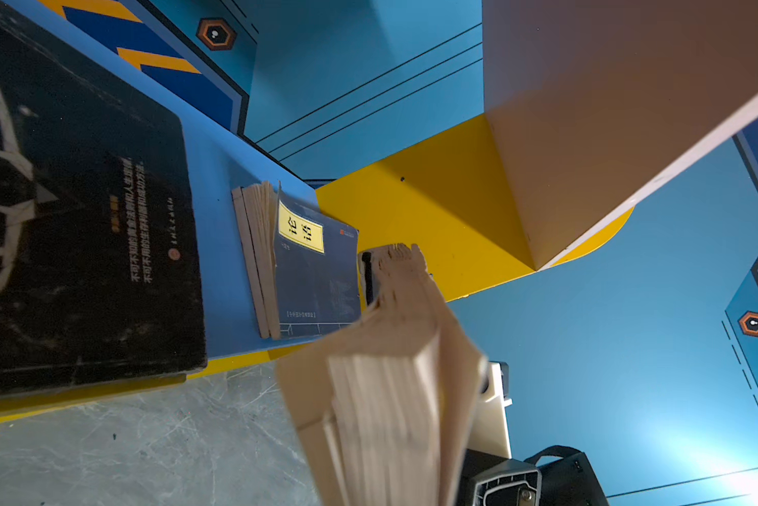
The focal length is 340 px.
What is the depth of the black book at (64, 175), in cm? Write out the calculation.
Physical size ≈ 14.6 cm
Edges: (64, 43), (64, 387)
Apparent size = 387 − 43 = 344 px
Depth = focal length × physical size ÷ apparent size = 340 × 14.6 ÷ 344 = 14.4 cm
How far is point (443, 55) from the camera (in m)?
0.577
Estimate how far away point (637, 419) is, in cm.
67.5
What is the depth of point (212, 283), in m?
0.256
